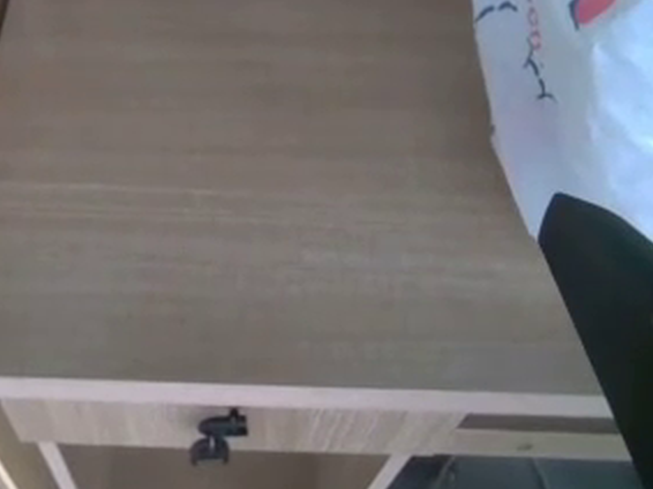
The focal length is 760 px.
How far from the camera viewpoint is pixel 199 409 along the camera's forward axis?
0.42m

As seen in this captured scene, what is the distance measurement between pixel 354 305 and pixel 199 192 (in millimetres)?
114

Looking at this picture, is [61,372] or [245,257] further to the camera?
[245,257]

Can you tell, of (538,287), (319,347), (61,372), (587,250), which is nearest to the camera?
(587,250)

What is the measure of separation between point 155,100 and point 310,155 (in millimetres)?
108

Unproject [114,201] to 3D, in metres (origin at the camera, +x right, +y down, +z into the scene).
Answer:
(-0.128, -0.025, 0.439)

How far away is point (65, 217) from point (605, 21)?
28.8 centimetres

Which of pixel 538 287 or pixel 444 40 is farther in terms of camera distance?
pixel 444 40

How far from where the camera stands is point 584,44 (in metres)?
0.37

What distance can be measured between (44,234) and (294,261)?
144 millimetres

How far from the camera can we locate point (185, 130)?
0.48 m

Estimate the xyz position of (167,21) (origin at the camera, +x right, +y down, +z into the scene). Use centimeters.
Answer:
(-11.6, -15.9, 53.8)

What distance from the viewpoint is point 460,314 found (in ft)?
1.44

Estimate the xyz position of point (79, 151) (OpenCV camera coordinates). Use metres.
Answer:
(-0.155, -0.058, 0.457)

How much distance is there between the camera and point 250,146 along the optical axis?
0.48m

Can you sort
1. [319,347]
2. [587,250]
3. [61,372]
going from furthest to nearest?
[319,347]
[61,372]
[587,250]

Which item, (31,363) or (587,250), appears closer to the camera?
(587,250)

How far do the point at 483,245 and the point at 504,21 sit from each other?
0.13m

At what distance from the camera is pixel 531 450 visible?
55.3 centimetres

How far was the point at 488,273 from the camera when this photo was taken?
1.505 feet

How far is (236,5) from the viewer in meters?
0.56

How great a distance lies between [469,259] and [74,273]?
0.23 meters

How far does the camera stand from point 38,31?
51.0cm
